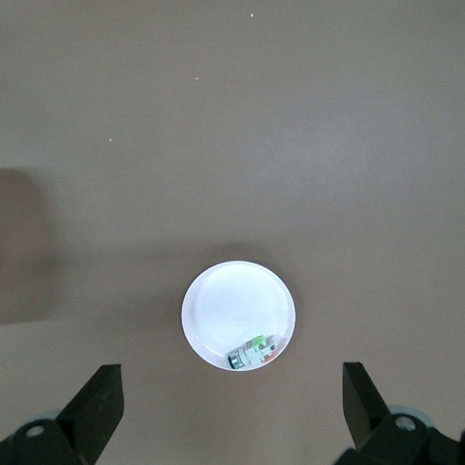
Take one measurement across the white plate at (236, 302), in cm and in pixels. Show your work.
Physical size ≈ 18.4 cm
Edge pixels: (182, 316), (294, 316)
Apparent size = 294 − 182 = 112 px
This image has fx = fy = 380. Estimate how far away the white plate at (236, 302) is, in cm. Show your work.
Depth = focal length × physical size ÷ apparent size = 380 × 18.4 ÷ 112 = 62.4 cm
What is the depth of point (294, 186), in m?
0.599
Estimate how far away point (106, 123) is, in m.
0.593
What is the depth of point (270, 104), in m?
0.586
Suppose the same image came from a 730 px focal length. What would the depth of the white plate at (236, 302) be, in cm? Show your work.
Depth = focal length × physical size ÷ apparent size = 730 × 18.4 ÷ 112 = 119.9 cm
